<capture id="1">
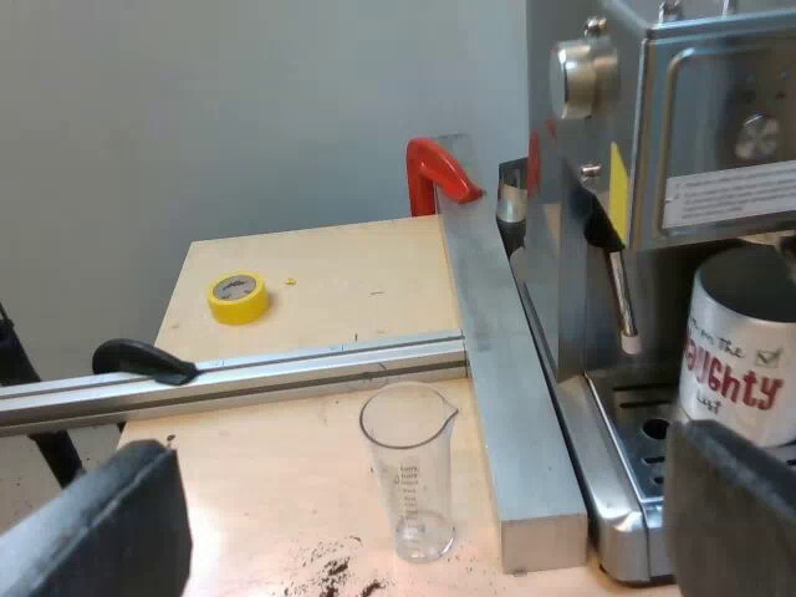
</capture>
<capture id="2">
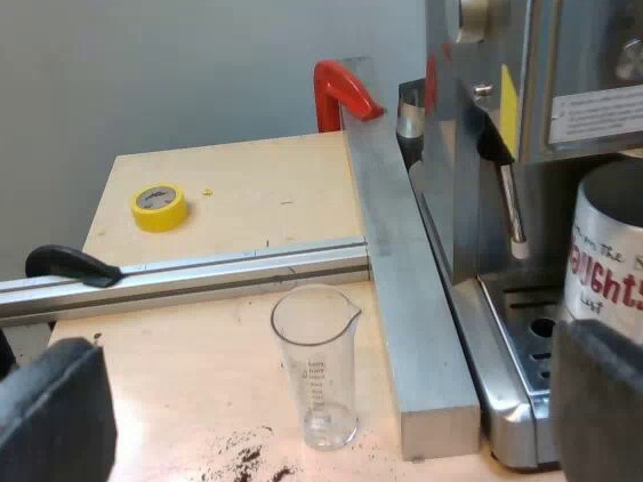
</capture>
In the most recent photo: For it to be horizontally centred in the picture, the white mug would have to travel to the left.
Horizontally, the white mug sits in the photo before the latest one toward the right.
